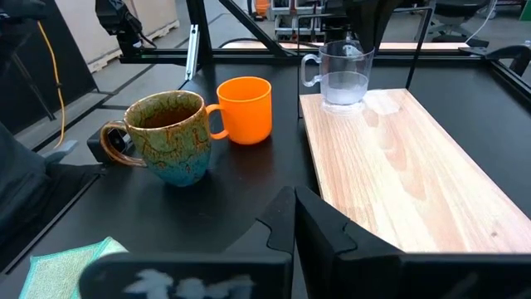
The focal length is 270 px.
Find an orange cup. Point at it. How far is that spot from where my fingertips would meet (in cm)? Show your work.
Where the fingertips would meet: pixel (293, 196), depth ≈ 10.9 cm
Orange cup: pixel (244, 92), depth ≈ 45.6 cm
Ahead = object depth − fingertip depth = 45.6 − 10.9 = 34.7 cm
Right of the fingertips ≈ -5.0 cm
Down from the fingertips ≈ -11.7 cm
Distance = √(ahead² + right² + down²) = √(34.7² + (-5.0)² + (-11.7)²) = 37.0 cm
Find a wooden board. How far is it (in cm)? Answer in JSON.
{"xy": [402, 181], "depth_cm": 31.7}
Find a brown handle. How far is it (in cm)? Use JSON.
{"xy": [131, 161], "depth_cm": 38.1}
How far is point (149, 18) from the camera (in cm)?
338.3
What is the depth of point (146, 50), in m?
0.794
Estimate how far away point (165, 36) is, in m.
3.626
